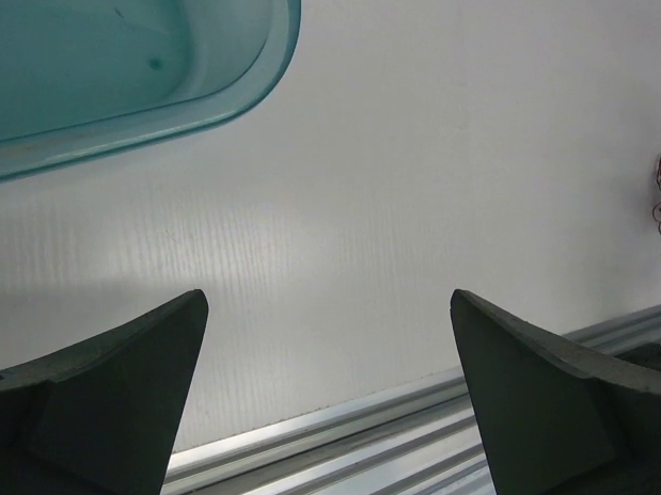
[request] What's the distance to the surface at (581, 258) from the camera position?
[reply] 19.6 in.
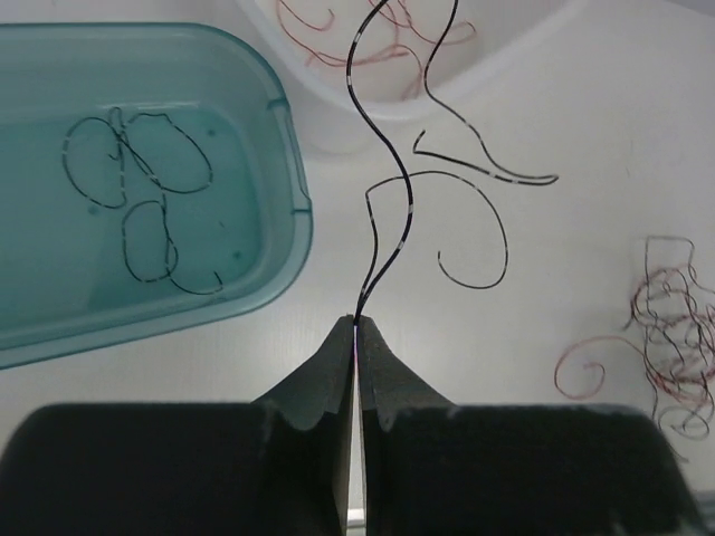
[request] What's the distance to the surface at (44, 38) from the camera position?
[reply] 13.6 in.
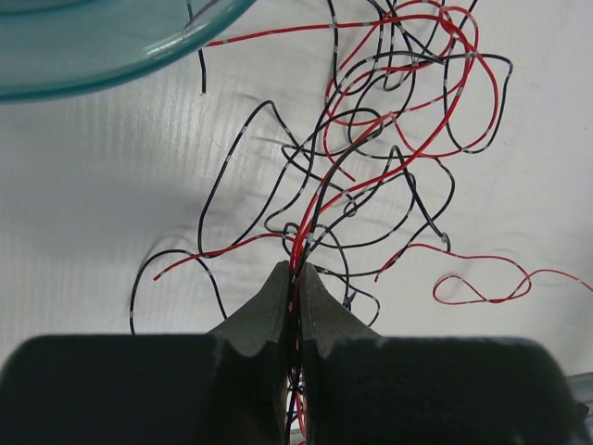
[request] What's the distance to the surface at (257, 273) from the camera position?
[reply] 7.8 in.
